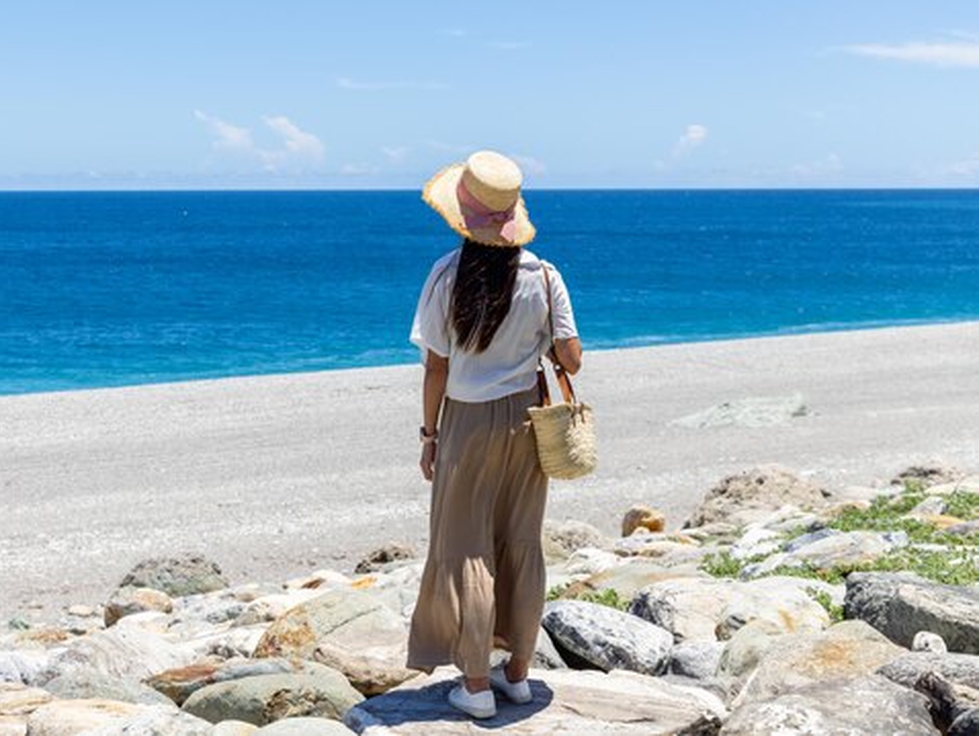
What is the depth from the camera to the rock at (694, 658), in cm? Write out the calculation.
Edge pixels: (669, 660), (721, 660)
True span parallel to the image plane ≈ 25.4 cm
Span in pixels = 721 - 669 = 52 px
Focal length ≈ 1450 px
Distance from the camera = focal length · true span / span in pixels = 1450 · 25.4 / 52 = 708.3 cm
